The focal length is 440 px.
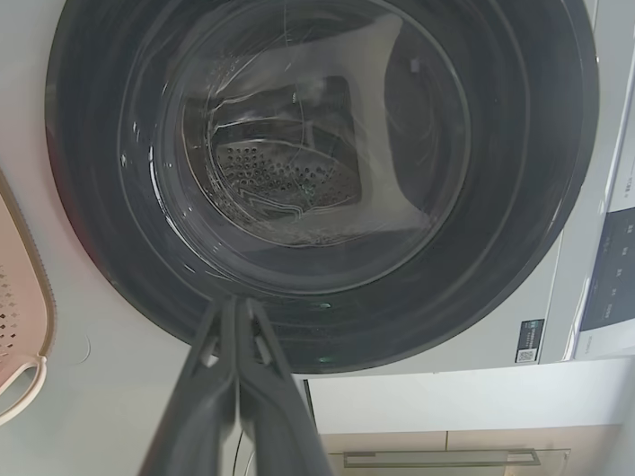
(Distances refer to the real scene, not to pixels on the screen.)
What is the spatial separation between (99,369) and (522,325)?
49.2 cm

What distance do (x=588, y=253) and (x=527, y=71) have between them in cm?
17.2

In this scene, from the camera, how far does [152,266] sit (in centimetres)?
42.4

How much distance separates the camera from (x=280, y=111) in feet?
1.41

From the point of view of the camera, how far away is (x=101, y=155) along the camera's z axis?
0.36m

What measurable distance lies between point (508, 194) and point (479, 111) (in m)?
0.07

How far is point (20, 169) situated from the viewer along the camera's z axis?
1.302 feet

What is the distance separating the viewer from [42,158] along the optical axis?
39.3 cm

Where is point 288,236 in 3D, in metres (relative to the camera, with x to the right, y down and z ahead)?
(-0.031, 0.000, 0.489)

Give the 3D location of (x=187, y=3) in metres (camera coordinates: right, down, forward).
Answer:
(-0.101, -0.186, 0.335)

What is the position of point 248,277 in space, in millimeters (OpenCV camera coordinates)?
(-72, 43, 468)

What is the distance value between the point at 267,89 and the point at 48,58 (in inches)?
7.60

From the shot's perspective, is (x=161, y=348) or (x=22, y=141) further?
(x=161, y=348)

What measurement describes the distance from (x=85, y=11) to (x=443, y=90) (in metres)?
0.30

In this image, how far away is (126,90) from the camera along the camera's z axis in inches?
13.77

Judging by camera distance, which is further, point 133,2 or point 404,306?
point 404,306

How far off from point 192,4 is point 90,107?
119 mm

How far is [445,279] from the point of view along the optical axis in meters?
0.45

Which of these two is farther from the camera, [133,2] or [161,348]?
[161,348]

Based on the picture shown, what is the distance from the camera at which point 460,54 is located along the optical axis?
1.295ft

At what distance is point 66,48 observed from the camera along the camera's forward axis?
1.038 feet
